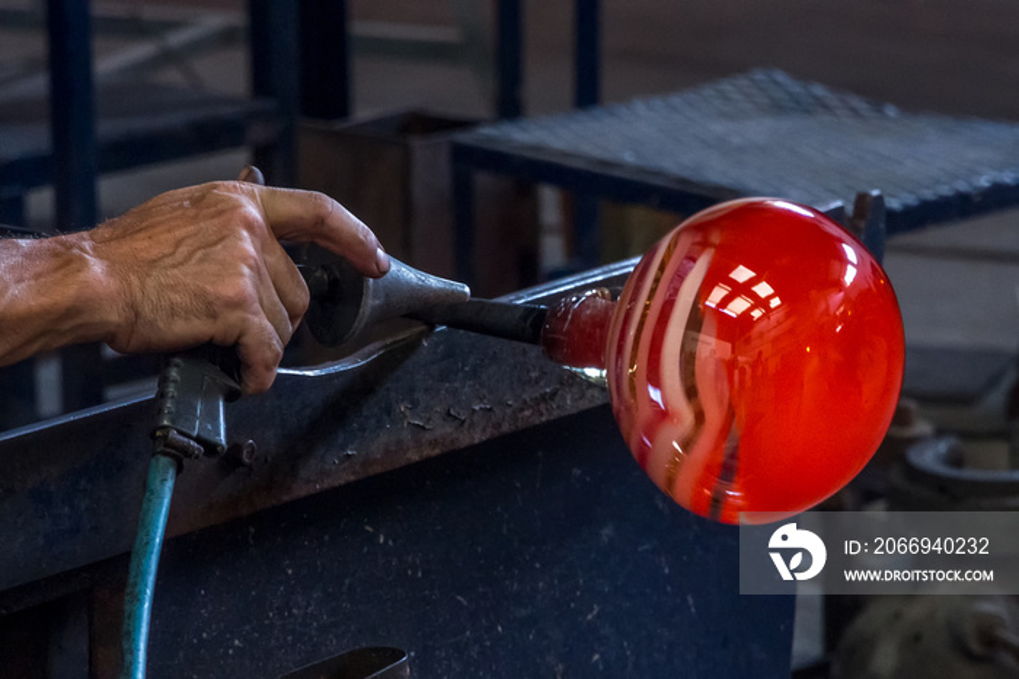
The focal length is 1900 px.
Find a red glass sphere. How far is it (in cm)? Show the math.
Position in the image: (754, 359)
Edge pixels: (722, 519), (786, 204)
Span in pixels = √((786 − 722)² + (519 − 204)²) = 321 px
Actual span ≈ 18.5 cm
Distance from the camera = focal length × actual span ÷ span in pixels = 1900 × 18.5 ÷ 321 = 109.5 cm
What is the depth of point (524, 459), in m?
1.38
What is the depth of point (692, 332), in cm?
107.9
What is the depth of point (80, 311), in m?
1.17
